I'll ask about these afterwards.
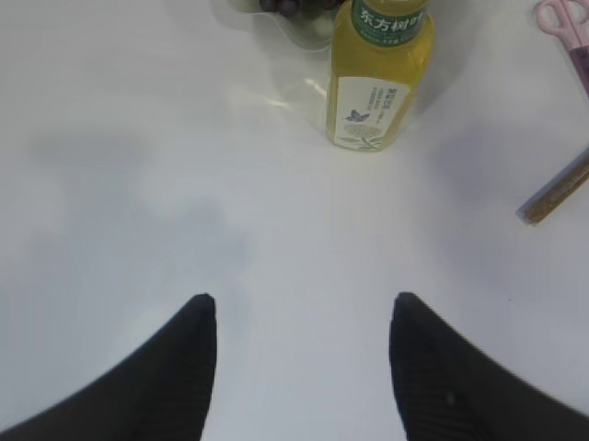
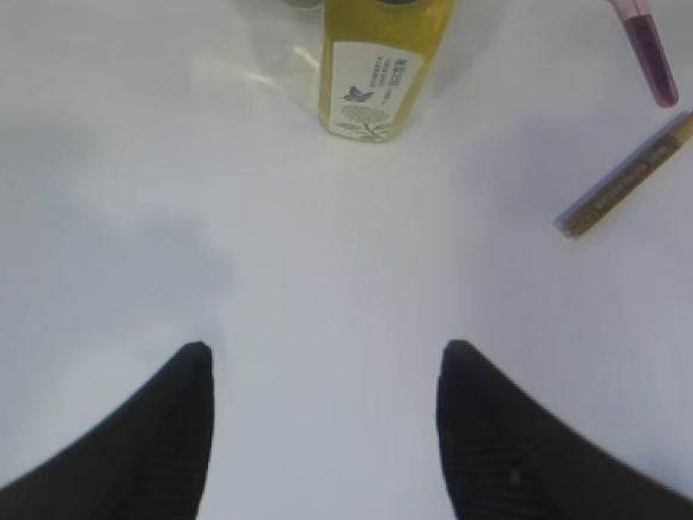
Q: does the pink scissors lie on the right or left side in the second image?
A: right
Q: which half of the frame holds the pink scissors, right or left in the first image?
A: right
